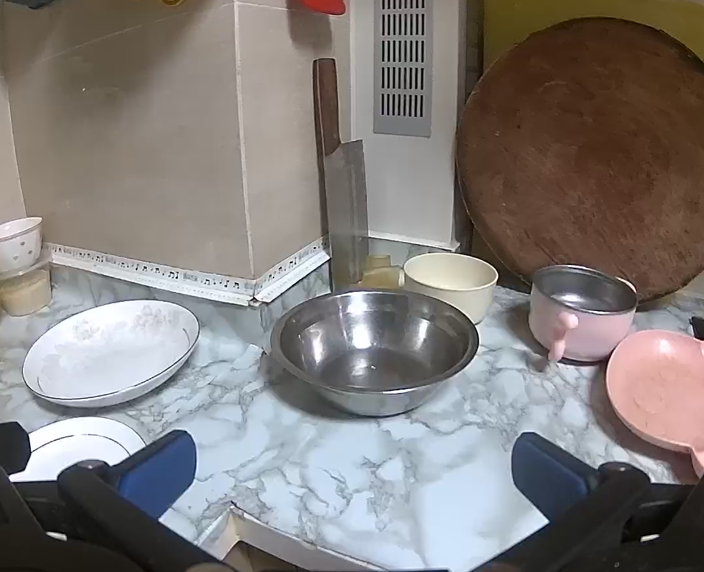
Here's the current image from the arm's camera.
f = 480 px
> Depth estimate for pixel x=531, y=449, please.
11.7 cm
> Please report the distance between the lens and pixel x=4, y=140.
60.7 cm
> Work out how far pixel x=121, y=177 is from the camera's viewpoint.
53.6 cm
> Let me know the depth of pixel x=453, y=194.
62.8 cm
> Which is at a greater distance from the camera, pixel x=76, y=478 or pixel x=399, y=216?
pixel x=399, y=216
